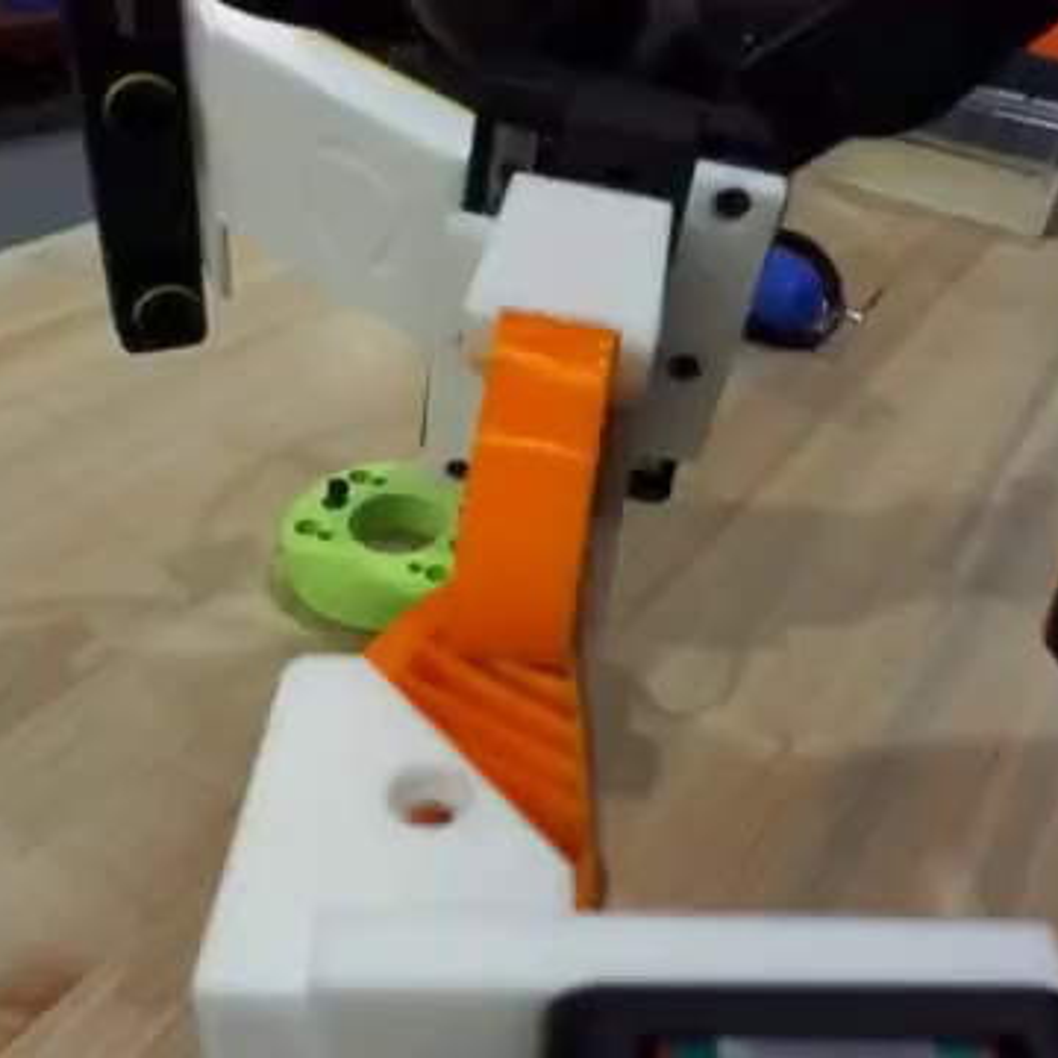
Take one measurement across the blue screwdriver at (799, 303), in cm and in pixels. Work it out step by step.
Actual size ≈ 6.2 cm
Edges: (785, 349), (818, 245)
Apparent size = √((818 - 785)² + (349 - 245)²) = 109 px
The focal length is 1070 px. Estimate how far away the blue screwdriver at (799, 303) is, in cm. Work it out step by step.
Distance = focal length · actual size / apparent size = 1070 · 6.2 / 109 = 60.9 cm
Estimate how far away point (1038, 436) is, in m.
0.56
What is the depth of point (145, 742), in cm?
35.5
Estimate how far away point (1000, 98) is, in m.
0.75
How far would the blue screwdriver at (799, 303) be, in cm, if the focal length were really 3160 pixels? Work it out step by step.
Distance = focal length · actual size / apparent size = 3160 · 6.2 / 109 = 179.7 cm
